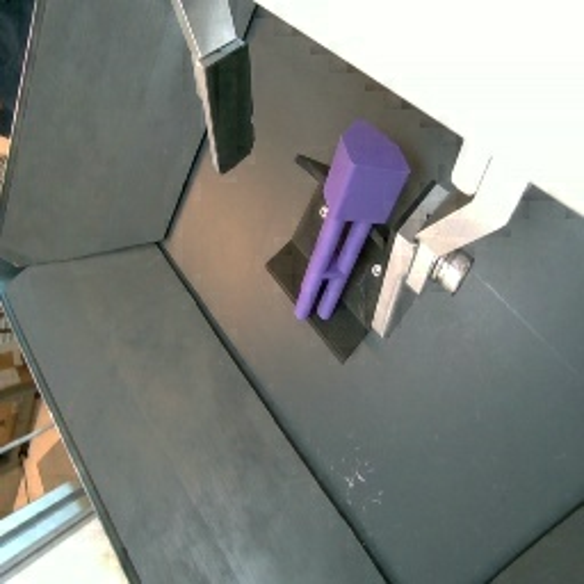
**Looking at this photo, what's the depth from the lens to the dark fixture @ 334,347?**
~37cm

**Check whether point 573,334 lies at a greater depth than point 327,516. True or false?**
false

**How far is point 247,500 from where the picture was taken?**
~42cm

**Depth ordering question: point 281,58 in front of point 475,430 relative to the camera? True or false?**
false

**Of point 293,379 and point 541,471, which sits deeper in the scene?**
point 293,379

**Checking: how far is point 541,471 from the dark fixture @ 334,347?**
~20cm

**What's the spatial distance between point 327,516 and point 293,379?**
~12cm

